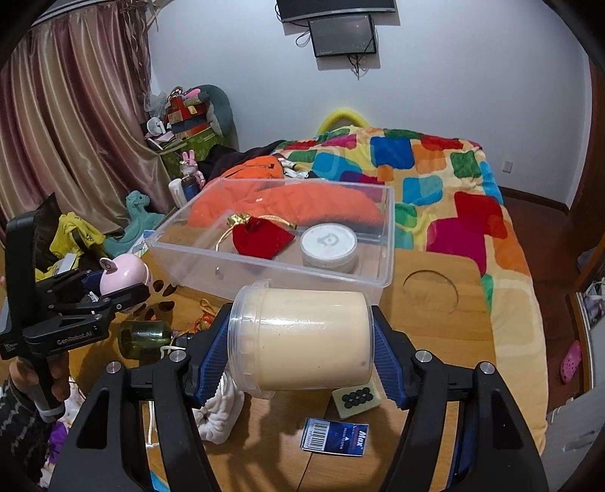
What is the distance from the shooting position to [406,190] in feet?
1.99

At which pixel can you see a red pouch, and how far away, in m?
[261, 237], 0.309 m

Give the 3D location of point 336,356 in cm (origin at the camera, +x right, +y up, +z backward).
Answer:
(1.7, -4.6, -9.3)

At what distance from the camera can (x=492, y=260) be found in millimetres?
359

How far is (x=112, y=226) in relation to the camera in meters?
1.34

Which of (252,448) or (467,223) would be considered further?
(467,223)

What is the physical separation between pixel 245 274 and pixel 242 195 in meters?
0.18

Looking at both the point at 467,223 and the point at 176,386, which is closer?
the point at 176,386

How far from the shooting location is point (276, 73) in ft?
4.28

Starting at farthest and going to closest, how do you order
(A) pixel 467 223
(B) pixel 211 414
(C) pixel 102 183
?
1. (C) pixel 102 183
2. (A) pixel 467 223
3. (B) pixel 211 414

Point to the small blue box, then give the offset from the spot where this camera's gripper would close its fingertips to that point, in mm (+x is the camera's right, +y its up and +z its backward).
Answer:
(335,435), offset (26, -97, 0)

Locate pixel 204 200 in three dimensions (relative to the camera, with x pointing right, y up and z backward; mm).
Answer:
(-134, 73, -312)

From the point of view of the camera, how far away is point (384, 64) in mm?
1055

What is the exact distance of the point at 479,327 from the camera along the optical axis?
0.18 m

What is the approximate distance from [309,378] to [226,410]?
75 mm

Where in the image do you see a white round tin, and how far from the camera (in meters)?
(328, 244), 0.255 meters

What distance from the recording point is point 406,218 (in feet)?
1.77

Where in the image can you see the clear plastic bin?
(275, 279)

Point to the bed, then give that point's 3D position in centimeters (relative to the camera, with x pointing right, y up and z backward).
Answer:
(454,197), at (40.2, 13.9, -49.2)

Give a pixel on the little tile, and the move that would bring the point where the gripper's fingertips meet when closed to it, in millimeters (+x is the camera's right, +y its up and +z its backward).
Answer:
[357, 399], offset (43, -74, -15)

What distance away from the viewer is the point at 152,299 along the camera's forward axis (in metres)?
0.27

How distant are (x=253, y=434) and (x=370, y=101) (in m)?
1.70

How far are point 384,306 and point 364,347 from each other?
0.471ft
